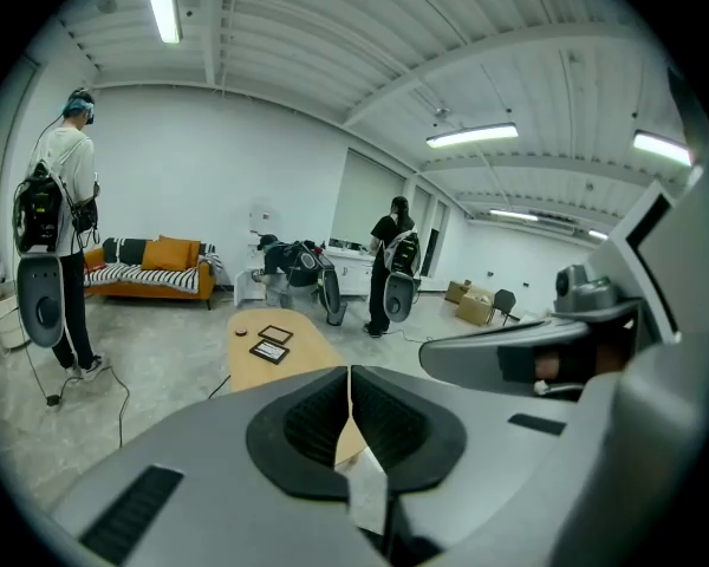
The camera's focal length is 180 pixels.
estimated depth of point column 332, row 201 (m): 2.58
nearest to cam (point column 231, row 147|point column 481, row 320): point column 231, row 147
point column 332, row 201–point column 346, row 209 distance (m): 0.33
